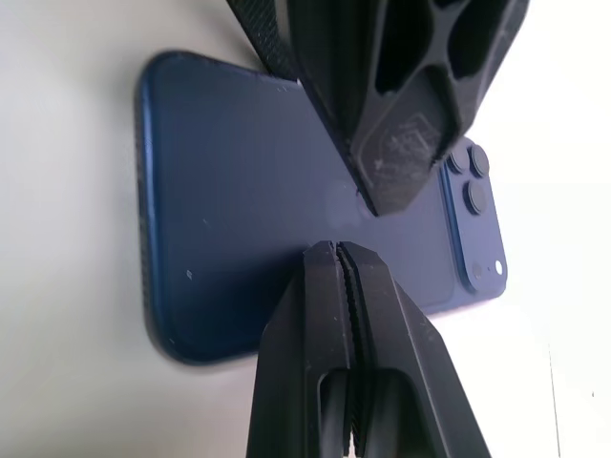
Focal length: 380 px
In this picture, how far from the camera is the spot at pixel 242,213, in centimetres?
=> 9.5 centimetres
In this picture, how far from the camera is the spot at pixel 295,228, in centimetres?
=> 10.4 centimetres
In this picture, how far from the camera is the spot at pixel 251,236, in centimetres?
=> 9.5 centimetres
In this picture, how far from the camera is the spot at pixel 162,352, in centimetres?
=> 8.4 centimetres
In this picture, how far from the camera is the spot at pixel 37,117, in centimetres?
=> 8.1 centimetres
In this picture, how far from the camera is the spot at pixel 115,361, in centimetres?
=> 8.0 centimetres
